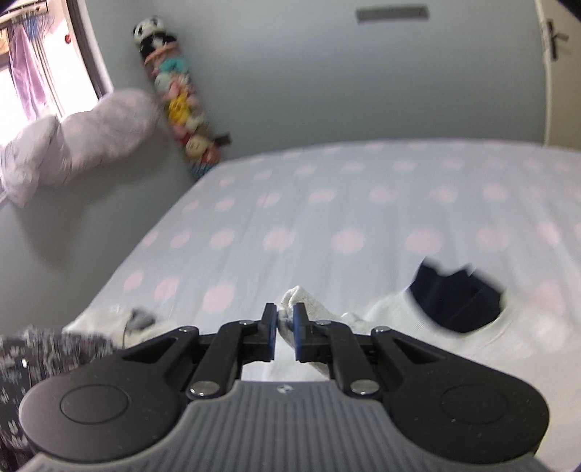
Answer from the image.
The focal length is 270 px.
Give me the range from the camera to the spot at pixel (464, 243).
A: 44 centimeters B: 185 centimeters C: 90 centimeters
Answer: A
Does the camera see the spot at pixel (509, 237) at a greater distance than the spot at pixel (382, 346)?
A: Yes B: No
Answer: A
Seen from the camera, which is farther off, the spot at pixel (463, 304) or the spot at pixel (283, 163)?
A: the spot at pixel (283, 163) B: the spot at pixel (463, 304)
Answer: A
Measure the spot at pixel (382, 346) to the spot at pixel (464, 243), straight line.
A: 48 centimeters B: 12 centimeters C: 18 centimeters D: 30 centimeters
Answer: A
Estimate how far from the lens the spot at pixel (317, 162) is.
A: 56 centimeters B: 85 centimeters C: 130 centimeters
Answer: B
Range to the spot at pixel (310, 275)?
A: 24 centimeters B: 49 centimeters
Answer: B
